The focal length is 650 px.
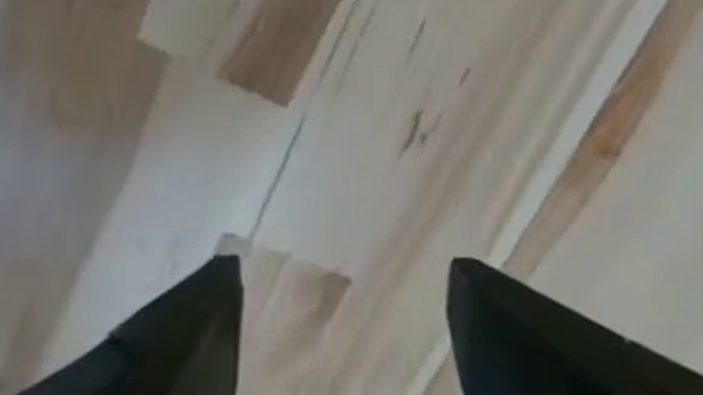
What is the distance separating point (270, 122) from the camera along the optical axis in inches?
6.97

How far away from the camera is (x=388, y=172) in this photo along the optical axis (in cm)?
19.1

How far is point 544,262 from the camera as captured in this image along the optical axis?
218 mm

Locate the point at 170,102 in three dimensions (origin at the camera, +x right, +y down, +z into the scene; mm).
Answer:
(-48, -25, 168)

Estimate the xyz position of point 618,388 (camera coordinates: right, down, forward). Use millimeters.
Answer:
(26, 19, 67)

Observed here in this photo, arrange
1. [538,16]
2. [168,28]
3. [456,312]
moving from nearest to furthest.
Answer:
[456,312] → [168,28] → [538,16]

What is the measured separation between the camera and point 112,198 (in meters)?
0.173

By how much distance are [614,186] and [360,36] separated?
9.8 centimetres

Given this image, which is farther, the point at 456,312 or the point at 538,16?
the point at 538,16

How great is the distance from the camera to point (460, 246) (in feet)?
0.679

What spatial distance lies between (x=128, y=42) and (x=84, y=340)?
0.289 ft

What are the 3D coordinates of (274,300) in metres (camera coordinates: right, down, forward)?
(-0.024, 0.031, 0.197)

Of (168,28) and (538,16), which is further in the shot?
(538,16)

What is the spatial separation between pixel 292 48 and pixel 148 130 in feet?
0.145

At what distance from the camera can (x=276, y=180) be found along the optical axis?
18.3cm

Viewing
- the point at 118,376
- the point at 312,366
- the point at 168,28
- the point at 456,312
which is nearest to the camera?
the point at 118,376

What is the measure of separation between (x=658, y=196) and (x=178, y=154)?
0.155 m

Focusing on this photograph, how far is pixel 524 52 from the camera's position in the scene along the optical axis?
18.9 cm

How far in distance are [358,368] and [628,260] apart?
3.85 inches

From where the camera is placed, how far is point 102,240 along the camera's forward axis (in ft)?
0.578

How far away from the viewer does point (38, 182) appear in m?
0.166

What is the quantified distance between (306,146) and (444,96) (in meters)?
0.042

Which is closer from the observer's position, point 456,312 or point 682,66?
point 456,312
